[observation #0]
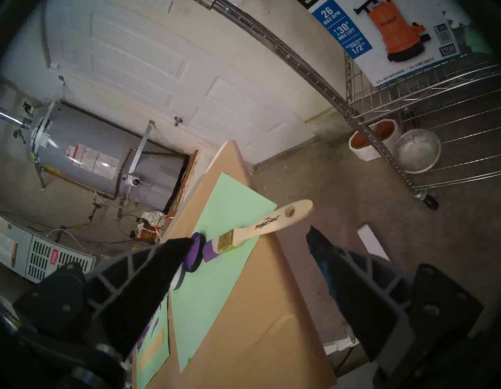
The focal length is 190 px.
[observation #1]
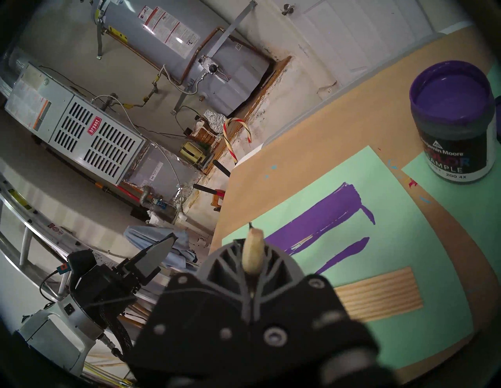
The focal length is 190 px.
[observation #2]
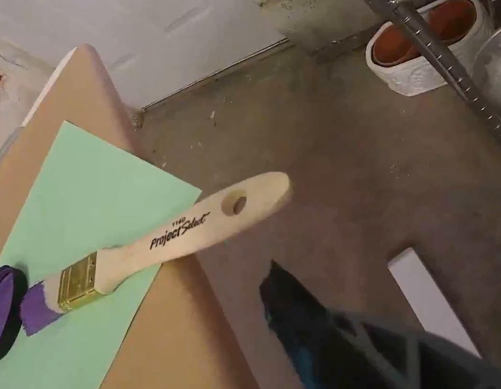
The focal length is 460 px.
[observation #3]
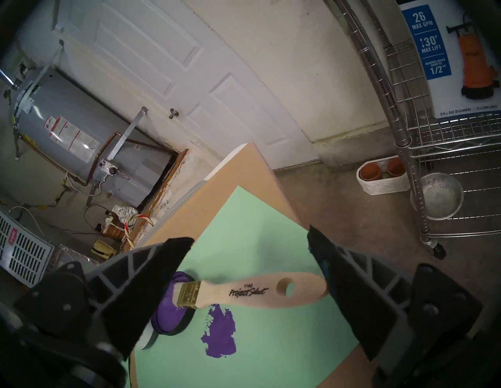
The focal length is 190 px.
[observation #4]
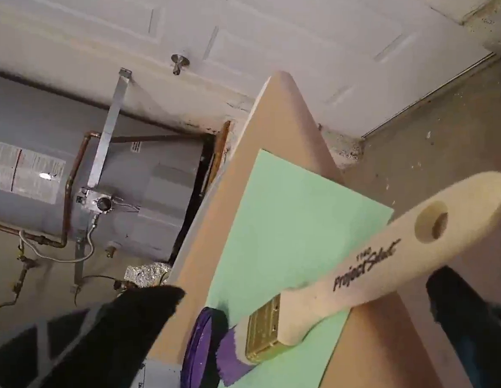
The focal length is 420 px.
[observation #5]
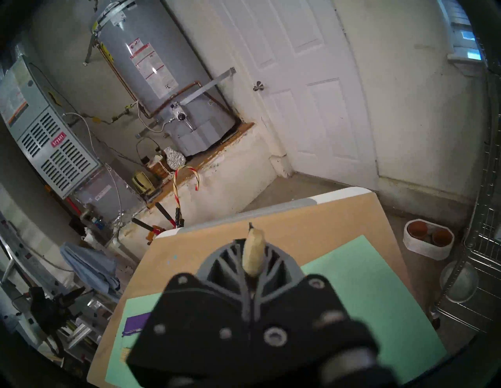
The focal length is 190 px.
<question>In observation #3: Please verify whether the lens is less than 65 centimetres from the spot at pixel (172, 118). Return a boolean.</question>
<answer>False</answer>
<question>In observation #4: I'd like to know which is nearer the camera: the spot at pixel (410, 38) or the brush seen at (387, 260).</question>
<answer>Between the brush seen at (387, 260) and the spot at pixel (410, 38), the nearer to the camera turns out to be the brush seen at (387, 260).</answer>
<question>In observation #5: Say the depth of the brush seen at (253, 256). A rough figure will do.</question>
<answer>The range from the camera to the brush seen at (253, 256) is 9 centimetres.</answer>
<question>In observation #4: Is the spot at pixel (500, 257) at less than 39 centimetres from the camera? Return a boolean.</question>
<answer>False</answer>
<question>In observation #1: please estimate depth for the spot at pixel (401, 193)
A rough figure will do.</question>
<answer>The image puts the spot at pixel (401, 193) at a depth of 16 centimetres.</answer>
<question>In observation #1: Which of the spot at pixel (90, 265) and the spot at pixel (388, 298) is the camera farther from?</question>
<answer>Comparing the spot at pixel (388, 298) and the spot at pixel (90, 265), the more distant object is the spot at pixel (90, 265).</answer>
